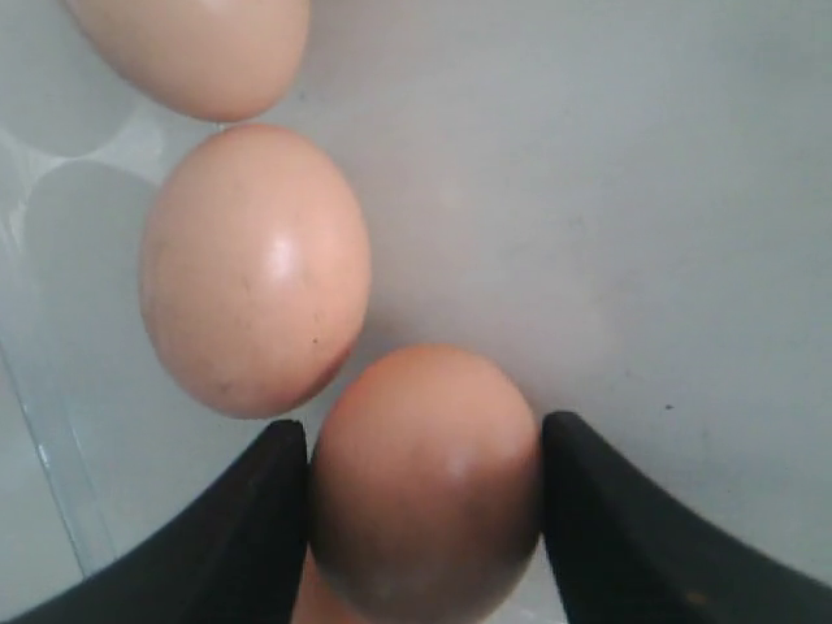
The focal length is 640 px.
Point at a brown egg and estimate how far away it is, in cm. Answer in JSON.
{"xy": [255, 246], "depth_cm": 10.4}
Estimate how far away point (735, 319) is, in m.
0.11
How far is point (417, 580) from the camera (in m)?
0.09
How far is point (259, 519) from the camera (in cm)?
8.8
